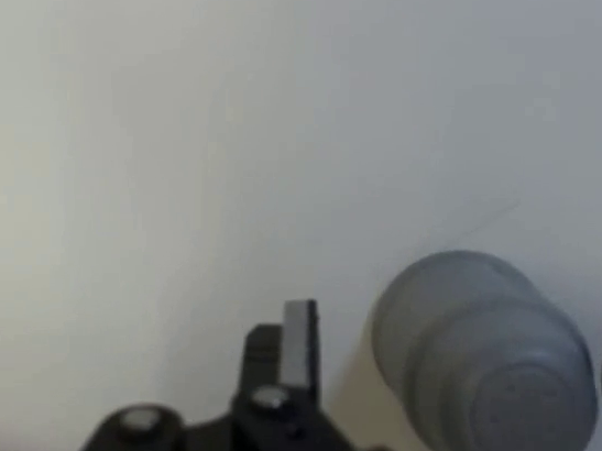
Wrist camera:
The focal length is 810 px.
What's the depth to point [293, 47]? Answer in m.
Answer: 0.217 metres
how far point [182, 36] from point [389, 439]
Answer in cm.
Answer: 12.3 centimetres
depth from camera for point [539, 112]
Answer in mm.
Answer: 213 millimetres
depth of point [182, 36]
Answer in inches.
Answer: 8.6 inches
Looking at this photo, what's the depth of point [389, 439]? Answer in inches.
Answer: 8.7 inches
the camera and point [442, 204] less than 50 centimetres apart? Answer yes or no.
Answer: yes
